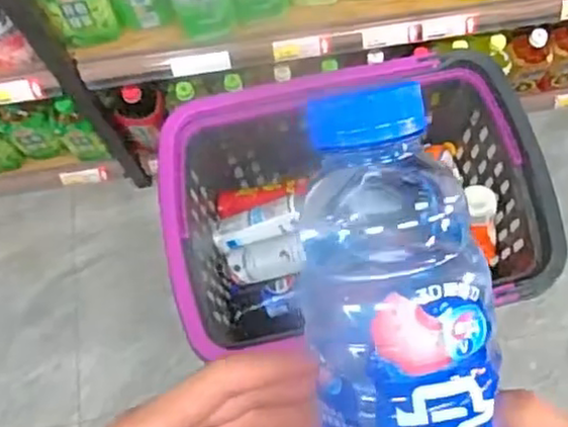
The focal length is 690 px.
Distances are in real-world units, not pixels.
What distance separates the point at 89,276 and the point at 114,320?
10.9 cm

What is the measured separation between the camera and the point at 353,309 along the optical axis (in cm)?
24.0

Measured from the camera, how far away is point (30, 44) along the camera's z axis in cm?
106.9

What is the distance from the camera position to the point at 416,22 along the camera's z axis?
112.2 cm

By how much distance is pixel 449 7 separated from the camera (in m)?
1.142

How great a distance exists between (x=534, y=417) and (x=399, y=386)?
8.9 centimetres

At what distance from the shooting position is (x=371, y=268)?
0.781 ft

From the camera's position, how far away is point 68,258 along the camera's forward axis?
1576 millimetres

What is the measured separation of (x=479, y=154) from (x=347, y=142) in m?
1.063

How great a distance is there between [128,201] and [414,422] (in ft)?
4.596

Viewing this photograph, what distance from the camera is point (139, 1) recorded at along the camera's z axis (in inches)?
42.08

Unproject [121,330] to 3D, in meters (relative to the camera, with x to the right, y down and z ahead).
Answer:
(-0.339, 0.245, 1.565)

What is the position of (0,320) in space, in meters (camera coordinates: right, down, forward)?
(-0.582, 0.216, 1.550)

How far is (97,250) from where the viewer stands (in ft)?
5.181

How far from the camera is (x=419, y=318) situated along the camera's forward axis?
0.220 m

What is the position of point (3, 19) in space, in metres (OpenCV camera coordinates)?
(-0.390, -0.278, 1.007)
